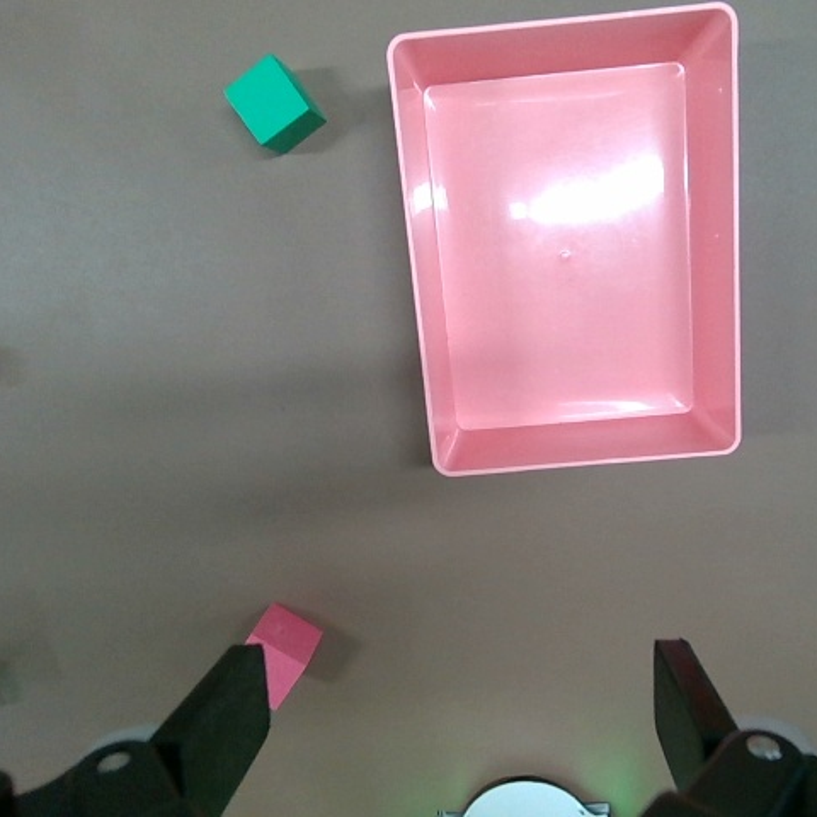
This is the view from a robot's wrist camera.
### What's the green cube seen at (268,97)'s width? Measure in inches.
That'd be about 2.1 in.

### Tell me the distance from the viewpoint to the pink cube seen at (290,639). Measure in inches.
About 24.9 in.

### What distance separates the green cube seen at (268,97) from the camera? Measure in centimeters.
Maybe 50.3 cm.

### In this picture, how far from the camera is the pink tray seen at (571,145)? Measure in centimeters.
The pink tray seen at (571,145) sits about 54.9 cm away.

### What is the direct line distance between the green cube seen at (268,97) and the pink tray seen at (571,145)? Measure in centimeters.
The distance is about 24.3 cm.

